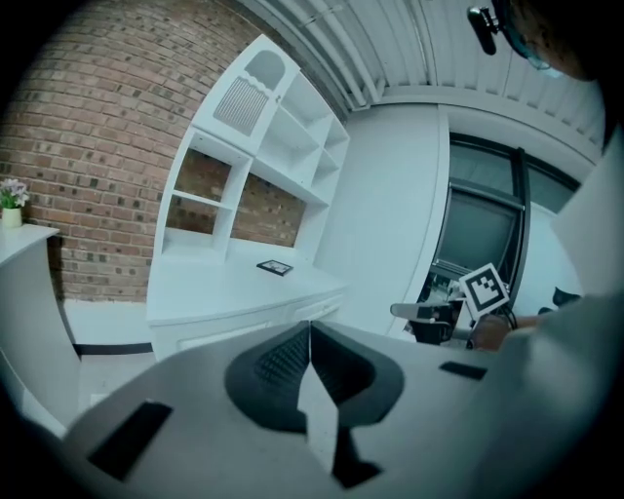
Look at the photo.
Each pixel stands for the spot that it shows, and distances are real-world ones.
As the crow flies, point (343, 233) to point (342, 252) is 185 millimetres.
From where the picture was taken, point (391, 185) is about 1147 millimetres away.
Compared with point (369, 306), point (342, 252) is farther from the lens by 176 millimetres.
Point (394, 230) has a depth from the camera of 1119 millimetres.
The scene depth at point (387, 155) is 1172 millimetres.
